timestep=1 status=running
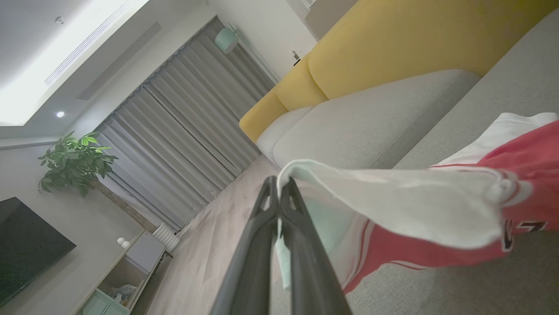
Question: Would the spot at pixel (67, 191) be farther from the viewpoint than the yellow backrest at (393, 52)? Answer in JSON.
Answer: {"estimate": true}

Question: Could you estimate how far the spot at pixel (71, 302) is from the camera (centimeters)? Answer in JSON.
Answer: {"estimate_cm": 164}

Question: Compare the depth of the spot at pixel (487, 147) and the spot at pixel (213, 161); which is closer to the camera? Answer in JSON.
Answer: {"estimate": "spot at pixel (487, 147)"}

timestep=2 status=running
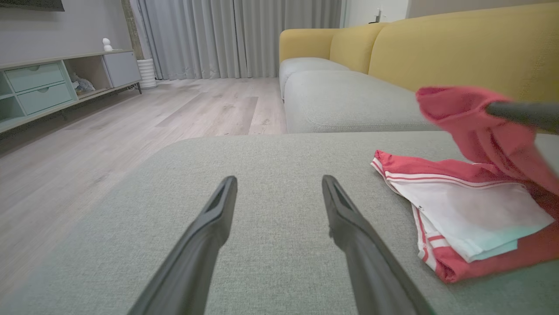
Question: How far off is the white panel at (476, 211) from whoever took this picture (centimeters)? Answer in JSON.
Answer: {"estimate_cm": 21}

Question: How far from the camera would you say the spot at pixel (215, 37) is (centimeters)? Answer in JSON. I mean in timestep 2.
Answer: {"estimate_cm": 315}

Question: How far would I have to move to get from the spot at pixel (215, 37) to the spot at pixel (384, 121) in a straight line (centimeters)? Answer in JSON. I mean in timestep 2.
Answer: {"estimate_cm": 335}

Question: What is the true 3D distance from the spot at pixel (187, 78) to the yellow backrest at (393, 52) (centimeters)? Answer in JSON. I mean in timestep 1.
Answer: {"estimate_cm": 317}

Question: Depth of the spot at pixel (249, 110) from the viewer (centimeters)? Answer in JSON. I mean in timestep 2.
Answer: {"estimate_cm": 190}

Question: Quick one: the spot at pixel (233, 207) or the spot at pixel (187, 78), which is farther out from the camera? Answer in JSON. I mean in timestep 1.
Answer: {"estimate": "spot at pixel (187, 78)"}

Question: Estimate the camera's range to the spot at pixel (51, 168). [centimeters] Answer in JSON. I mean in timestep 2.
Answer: {"estimate_cm": 108}

